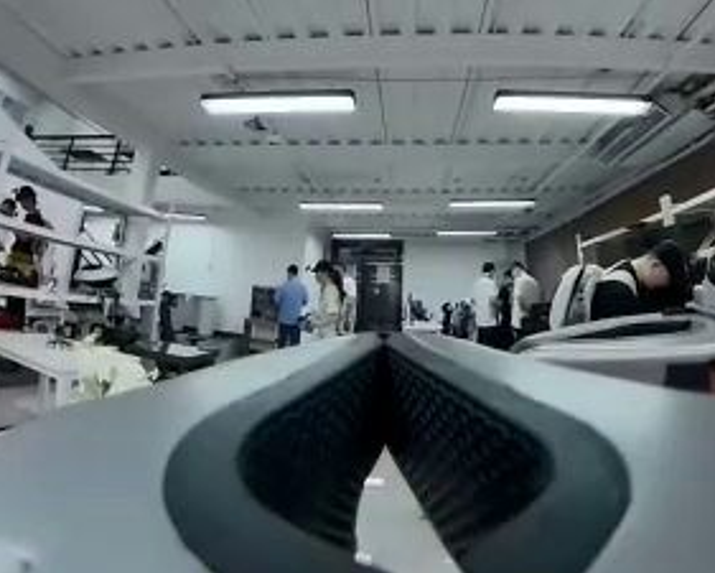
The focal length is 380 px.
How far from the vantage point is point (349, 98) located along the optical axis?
2374 mm

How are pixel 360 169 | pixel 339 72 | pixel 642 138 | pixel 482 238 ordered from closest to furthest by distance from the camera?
1. pixel 339 72
2. pixel 642 138
3. pixel 360 169
4. pixel 482 238

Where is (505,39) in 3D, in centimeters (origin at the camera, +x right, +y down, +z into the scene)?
(98.1, -156.1, 203.2)

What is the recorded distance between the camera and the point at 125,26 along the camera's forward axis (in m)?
2.078

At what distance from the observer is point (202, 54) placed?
90.21 inches

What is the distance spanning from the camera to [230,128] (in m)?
3.871

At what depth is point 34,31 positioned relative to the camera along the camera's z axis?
2.052 m

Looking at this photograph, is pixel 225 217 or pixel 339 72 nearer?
pixel 339 72

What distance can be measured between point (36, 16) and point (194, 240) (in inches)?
145.85

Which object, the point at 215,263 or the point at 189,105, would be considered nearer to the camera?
the point at 189,105

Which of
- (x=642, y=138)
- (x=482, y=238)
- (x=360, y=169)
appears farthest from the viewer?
(x=482, y=238)

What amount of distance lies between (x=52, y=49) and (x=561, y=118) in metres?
4.708

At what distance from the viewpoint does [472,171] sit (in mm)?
4602

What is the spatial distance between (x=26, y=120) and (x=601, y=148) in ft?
33.721

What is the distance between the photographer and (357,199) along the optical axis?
200.05 inches

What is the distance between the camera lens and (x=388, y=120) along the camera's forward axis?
3.522 metres

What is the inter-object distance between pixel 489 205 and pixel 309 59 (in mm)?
3429

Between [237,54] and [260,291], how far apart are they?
3557mm

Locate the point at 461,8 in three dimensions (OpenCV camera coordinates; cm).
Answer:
(63.6, -163.8, 184.4)

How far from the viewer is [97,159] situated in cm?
651.1

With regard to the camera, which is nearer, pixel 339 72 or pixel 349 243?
pixel 339 72

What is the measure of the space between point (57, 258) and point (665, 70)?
7223mm

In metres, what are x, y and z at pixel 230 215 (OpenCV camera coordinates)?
(-1.815, -0.942, 5.333)
